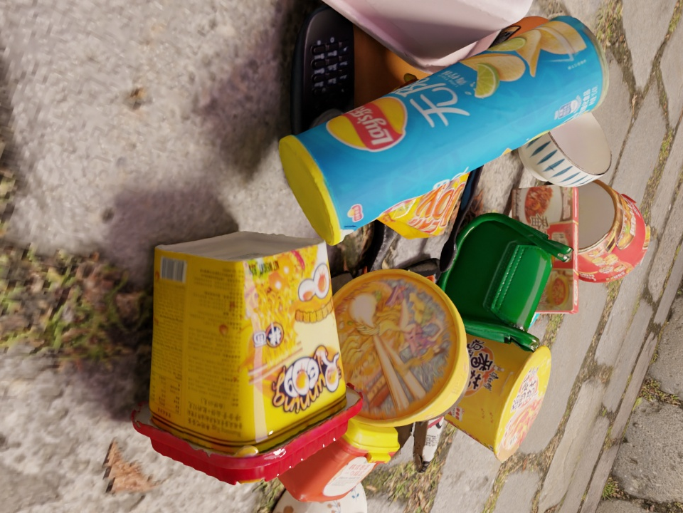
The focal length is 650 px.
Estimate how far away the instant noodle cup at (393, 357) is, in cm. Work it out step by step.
Opposite edges: (401, 269), (401, 426)
Actual size ≈ 12.9 cm
Size in pixels = 426 − 269 = 157 px
Depth = focal length × actual size / size in pixels = 650 × 12.9 / 157 = 53.4 cm
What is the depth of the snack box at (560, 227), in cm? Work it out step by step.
Opposite edges: (543, 185), (545, 314)
Actual size ≈ 15.4 cm
Size in pixels = √((545 − 543)² + (314 − 185)²) = 129 px
Depth = focal length × actual size / size in pixels = 650 × 15.4 / 129 = 77.6 cm
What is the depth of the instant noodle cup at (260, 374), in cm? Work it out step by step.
Opposite edges: (246, 231), (246, 483)
Actual size ≈ 15.3 cm
Size in pixels = 483 − 231 = 252 px
Depth = focal length × actual size / size in pixels = 650 × 15.3 / 252 = 39.5 cm
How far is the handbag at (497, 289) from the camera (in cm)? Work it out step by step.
Opposite edges: (520, 221), (478, 336)
Actual size ≈ 13.1 cm
Size in pixels = √((520 − 478)² + (336 − 221)²) = 122 px
Depth = focal length × actual size / size in pixels = 650 × 13.1 / 122 = 69.8 cm
